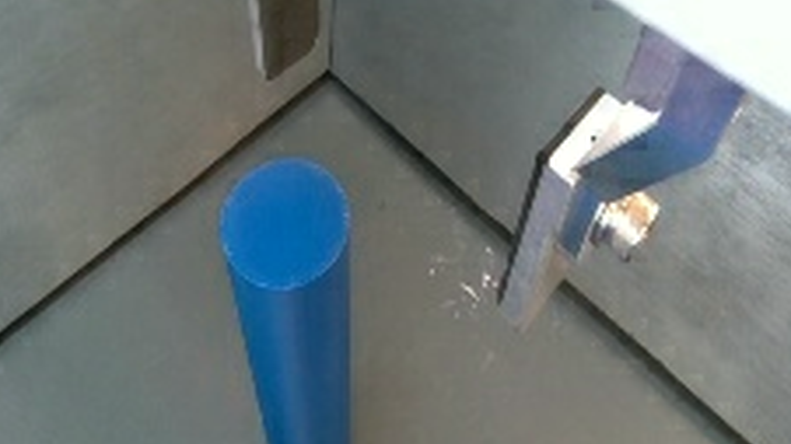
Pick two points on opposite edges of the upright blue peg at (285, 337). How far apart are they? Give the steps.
Actual size ≈ 3.6 cm
Opposite edges: (246, 337), (348, 337)
Size in pixels = 348 − 246 = 102 px
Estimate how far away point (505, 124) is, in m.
0.355
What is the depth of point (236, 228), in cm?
16.8
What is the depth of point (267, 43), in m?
0.140
